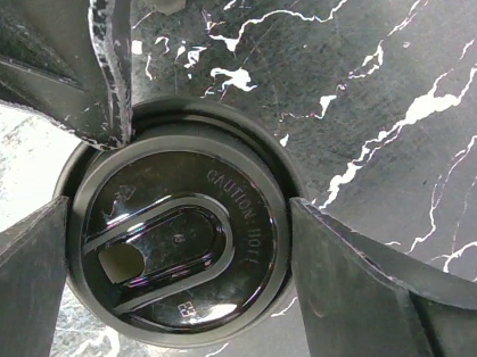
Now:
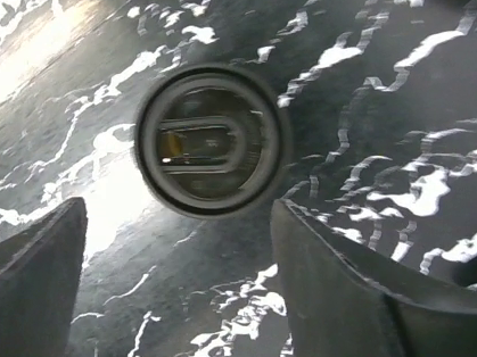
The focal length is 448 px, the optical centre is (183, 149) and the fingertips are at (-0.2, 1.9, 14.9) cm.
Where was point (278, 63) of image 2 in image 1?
[349, 116]
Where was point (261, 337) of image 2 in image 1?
out of view
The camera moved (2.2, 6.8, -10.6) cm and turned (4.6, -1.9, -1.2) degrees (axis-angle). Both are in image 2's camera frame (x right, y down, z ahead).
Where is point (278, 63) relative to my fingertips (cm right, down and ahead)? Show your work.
In image 1: (349, 116)
Lens distortion: small
Without the rotation = (349, 116) rotated by (-4.6, 1.9, 1.2) degrees = (366, 156)
Parallax in y = 156 − 63 = 93 px
Pixels from centre = 156 − 149 = 7 px
Depth = (focal length × move down − pixels from centre × move ahead) ÷ parallax = (448 × 6.8 − 7 × (-10.6)) ÷ 93 = (3046.4 − (-74.2)) ÷ 93 = 3120.6 ÷ 93 = 33.6 cm
Right of the camera = (x − centre x) × depth ÷ focal length = (278 − 183) × 33.6 ÷ 448 = 7.1 cm
Down from the camera = (y − centre y) × depth ÷ focal length = (63 − 149) × 33.6 ÷ 448 = -6.5 cm
Offset = (right, down, depth) − fingertips = (7.1, -6.5, 33.6) − (-0.2, 1.9, 14.9) = (7.3, -8.4, 18.7) cm
Between the fingers? no
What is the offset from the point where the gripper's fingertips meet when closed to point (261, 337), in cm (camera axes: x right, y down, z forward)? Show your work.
In image 1: out of view, so can't triangulate
Depth by eye ≈ 35.6 cm
Right of the camera ≈ 6.3 cm
Down from the camera ≈ 15.1 cm
Offset = (right, down, depth) − fingertips = (6.3, 15.1, 35.6) − (-0.2, 1.9, 14.9) = (6.5, 13.2, 20.7) cm
Between the fingers? no
